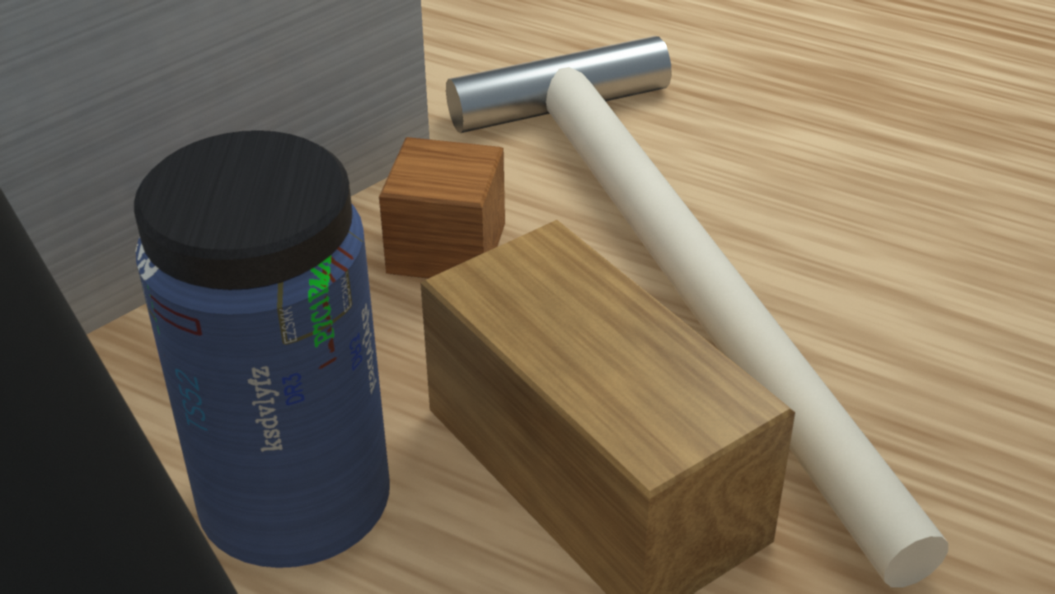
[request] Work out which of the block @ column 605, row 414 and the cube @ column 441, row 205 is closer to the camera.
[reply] Going with the block.
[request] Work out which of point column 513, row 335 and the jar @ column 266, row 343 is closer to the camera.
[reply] Going with the jar @ column 266, row 343.
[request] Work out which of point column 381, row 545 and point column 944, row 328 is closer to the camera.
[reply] Going with point column 381, row 545.
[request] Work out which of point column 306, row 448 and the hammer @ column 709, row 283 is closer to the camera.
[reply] Going with point column 306, row 448.
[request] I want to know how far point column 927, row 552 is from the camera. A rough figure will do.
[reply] It's about 471 mm away.
